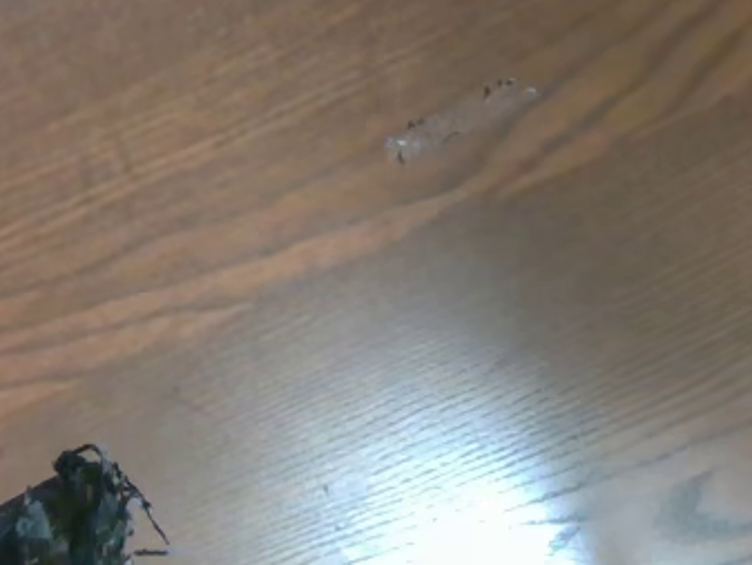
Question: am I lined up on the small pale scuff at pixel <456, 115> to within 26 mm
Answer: yes

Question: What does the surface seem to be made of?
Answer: Wood or wood-look laminate

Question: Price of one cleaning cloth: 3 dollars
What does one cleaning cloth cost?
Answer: 3 dollars

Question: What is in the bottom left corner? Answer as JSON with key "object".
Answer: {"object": "dark, ragged tip, possibly part of the gripper"}

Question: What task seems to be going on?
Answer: No clear task is visible, though the camera is looking down at a marked surface.

